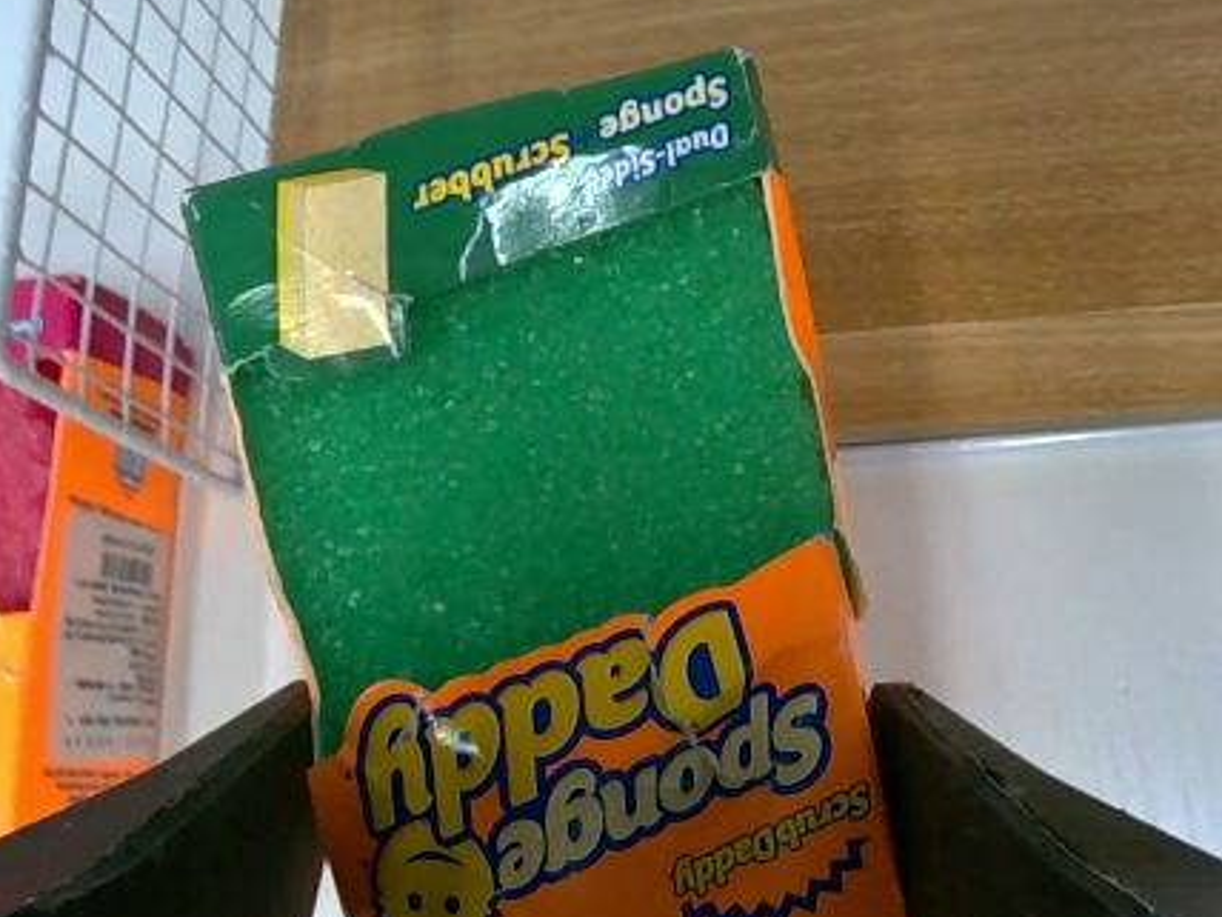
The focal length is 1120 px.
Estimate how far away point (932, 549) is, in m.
0.218
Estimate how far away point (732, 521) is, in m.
0.127
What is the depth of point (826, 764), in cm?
12.5
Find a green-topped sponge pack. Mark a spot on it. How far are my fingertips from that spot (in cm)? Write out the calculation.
Where the fingertips would meet: at (602, 710), depth: about 14.9 cm
Green-topped sponge pack: at (512, 327), depth: about 13.0 cm
Forward = object depth - fingertip depth = 13.0 - 14.9 = -1.9 cm
Right of the fingertips: about -1.0 cm
Down from the fingertips: about -4.7 cm
Straight-line distance = sqrt(forward^2 + right^2 + down^2) = sqrt((-1.9)^2 + (-1.0)^2 + (-4.7)^2) = 5.2 cm
